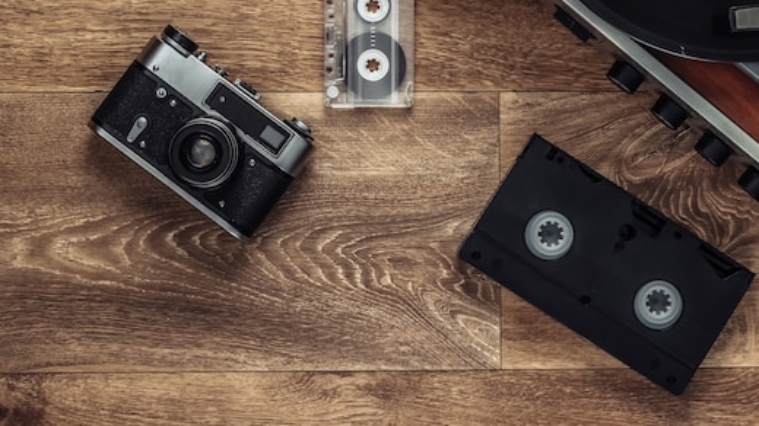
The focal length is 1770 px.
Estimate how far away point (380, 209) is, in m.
1.268
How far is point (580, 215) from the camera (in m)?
1.242
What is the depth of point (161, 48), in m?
1.209
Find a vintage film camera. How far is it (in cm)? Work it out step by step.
Pixel: (203, 133)
Edges: (124, 75), (282, 191)
Size in the image = √((282 − 124)² + (191 − 75)²) = 196 px
True size ≈ 13.4 cm
Distance from the camera = focal length × true size ÷ size in the image = 1770 × 13.4 ÷ 196 = 121.0 cm
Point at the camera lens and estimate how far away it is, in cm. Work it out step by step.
Pixel: (205, 152)
Edges: (199, 187), (210, 117)
Size in the image = √((210 − 199)² + (187 − 117)²) = 71 px
True size ≈ 4.8 cm
Distance from the camera = focal length × true size ÷ size in the image = 1770 × 4.8 ÷ 71 = 119.7 cm
